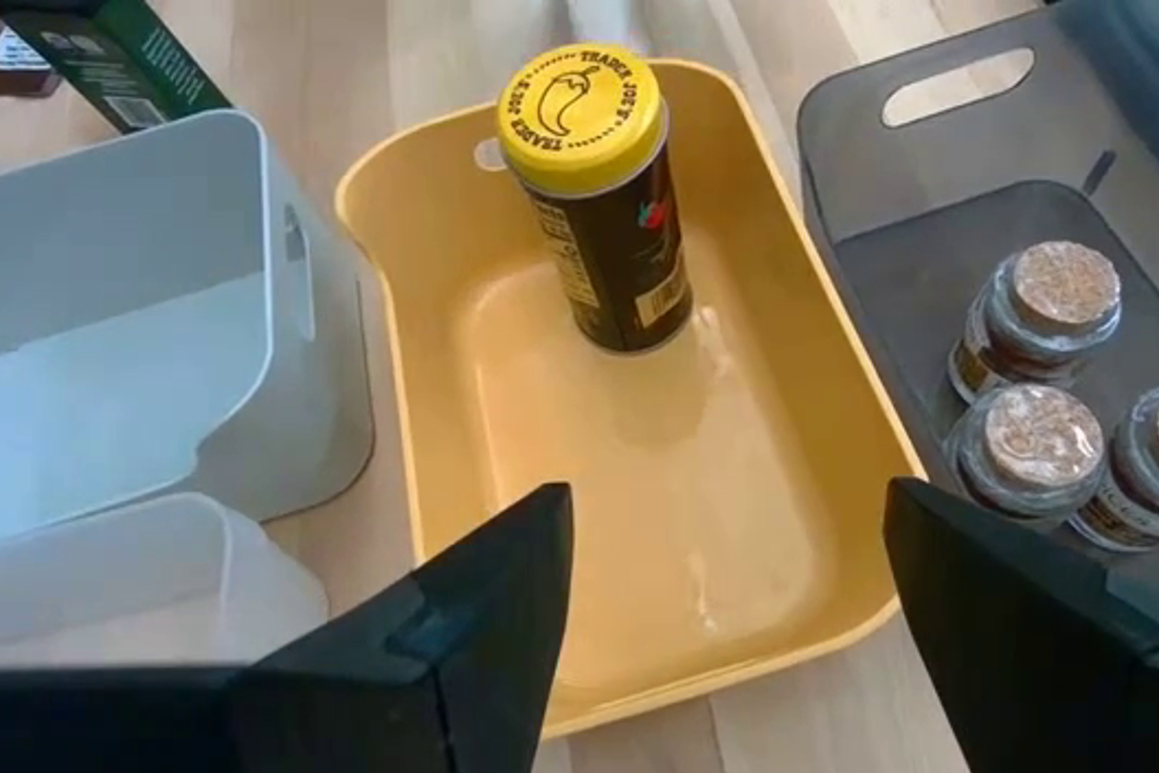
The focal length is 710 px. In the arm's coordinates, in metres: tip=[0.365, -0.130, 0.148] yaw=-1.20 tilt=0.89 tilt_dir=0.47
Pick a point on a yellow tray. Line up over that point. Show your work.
Yellow tray: pixel (437, 187)
Going straight down, the gripper lands at: (748, 666)
Error right in the picture ≈ -0.107 m
Error up in the picture ≈ 0.162 m
Picture right, in the arm's axes = (cos(yaw), sin(yaw)) = (cos(-1.20), sin(-1.20)) = (0.362, -0.932)
Picture up, in the arm's axes = (-sin(yaw), cos(yaw)) = (0.932, 0.362)
Move = error right * picture right + error up * picture up = -0.107 * (0.362, -0.932) + 0.162 * (0.932, 0.362) = (0.112, 0.158) m
Target = tip + move = (0.365, -0.130) + (0.112, 0.158) = (0.477, 0.028) m
Length of the move = sqrt(0.112^2 + 0.158^2) = 0.194 m
Lined up already (within 0.02 m)? 0.194 >= 0.02, so no
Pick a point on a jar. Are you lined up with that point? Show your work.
Jar: pixel (600, 198)
Going straight down, the gripper lands at: (748, 666)
Error right in the picture ≈ -0.035 m
Error up in the picture ≈ 0.114 m
Picture right, in the arm's axes = (cos(yaw), sin(yaw)) = (cos(-1.20), sin(-1.20)) = (0.362, -0.932)
Picture up, in the arm's axes = (-sin(yaw), cos(yaw)) = (0.932, 0.362)
Move = error right * picture right + error up * picture up = -0.035 * (0.362, -0.932) + 0.114 * (0.932, 0.362) = (0.094, 0.074) m
Target = tip + move = (0.365, -0.130) + (0.094, 0.074) = (0.459, -0.056) m
Length of the move = sqrt(0.094^2 + 0.074^2) = 0.120 m
Lined up (within 0.02 m)? 0.120 >= 0.02, so no
